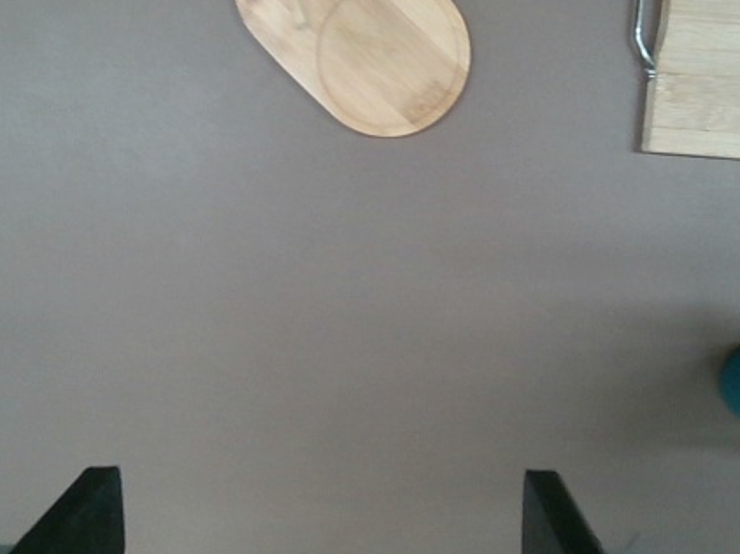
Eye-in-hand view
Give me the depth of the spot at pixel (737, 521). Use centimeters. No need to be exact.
Approx. 64 cm

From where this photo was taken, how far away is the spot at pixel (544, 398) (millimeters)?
Approx. 623 mm

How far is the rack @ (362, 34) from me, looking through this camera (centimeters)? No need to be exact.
Approx. 56 cm

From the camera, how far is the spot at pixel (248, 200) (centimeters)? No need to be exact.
Approx. 59 cm

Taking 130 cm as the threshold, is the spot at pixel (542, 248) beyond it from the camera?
No

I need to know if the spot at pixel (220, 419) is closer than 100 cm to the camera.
Yes

